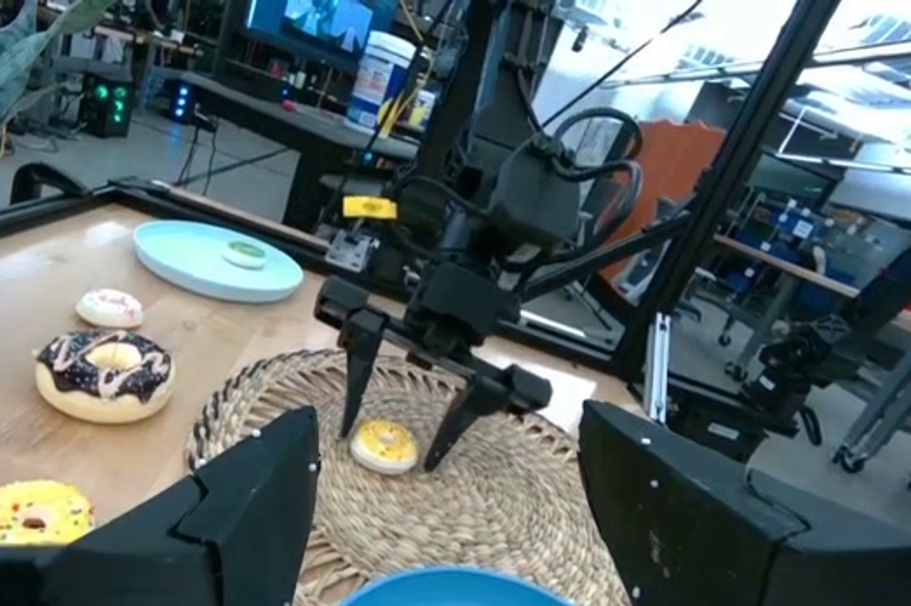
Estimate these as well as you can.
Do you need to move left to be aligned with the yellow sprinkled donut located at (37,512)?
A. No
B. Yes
B
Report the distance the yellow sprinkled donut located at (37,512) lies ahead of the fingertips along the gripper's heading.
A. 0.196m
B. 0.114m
B
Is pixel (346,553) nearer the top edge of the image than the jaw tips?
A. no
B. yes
A
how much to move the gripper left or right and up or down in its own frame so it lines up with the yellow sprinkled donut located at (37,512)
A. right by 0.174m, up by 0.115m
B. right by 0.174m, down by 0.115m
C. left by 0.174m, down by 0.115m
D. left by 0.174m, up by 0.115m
C
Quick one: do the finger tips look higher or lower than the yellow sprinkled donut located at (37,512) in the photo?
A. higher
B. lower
A
